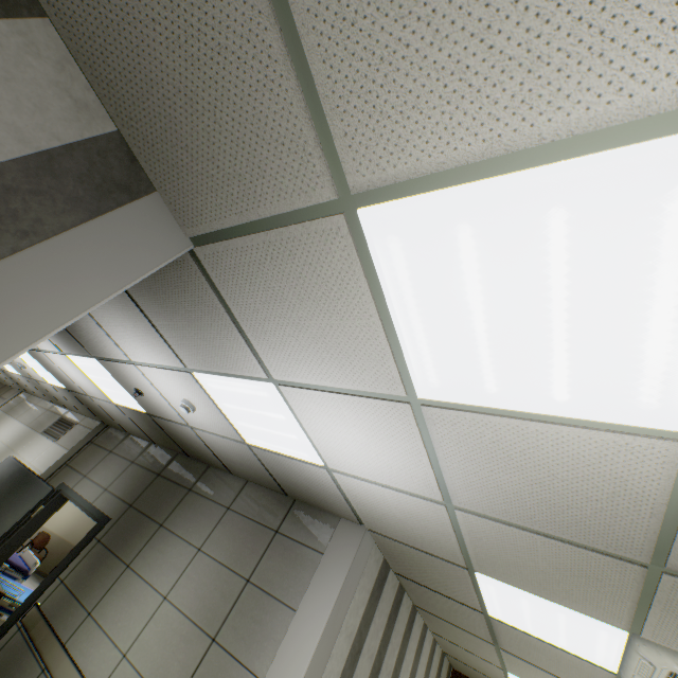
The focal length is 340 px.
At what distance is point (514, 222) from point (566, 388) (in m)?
0.66

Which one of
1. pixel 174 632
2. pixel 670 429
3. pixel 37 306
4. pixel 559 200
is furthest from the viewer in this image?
pixel 174 632

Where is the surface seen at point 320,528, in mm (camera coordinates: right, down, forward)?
(-190, 1940, 3479)

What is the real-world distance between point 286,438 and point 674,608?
2493mm

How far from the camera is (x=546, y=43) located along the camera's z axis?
72cm

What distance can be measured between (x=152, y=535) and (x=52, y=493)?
2.69 meters

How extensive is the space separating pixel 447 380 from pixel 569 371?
457mm

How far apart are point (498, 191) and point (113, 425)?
7.45 meters

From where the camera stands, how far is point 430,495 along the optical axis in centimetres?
225

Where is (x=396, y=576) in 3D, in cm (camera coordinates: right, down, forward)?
(67, 277, 395)

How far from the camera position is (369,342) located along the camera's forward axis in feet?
5.19

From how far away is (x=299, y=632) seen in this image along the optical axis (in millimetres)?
2793

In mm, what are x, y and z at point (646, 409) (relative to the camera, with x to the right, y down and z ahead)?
(1038, 238, 1144)

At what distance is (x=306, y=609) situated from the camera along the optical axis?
9.54 feet

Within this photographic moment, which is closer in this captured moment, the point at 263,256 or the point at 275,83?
the point at 275,83

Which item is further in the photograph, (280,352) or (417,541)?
(417,541)

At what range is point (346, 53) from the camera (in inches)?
35.4

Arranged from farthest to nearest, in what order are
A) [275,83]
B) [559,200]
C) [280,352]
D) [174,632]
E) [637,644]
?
[174,632] → [637,644] → [280,352] → [275,83] → [559,200]

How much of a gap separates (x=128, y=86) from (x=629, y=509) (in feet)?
8.82

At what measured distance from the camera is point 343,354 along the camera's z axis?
1.73 m

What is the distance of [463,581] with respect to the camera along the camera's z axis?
2.98 meters

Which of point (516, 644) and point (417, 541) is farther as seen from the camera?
point (516, 644)

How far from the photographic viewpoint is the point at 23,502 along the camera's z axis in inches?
211
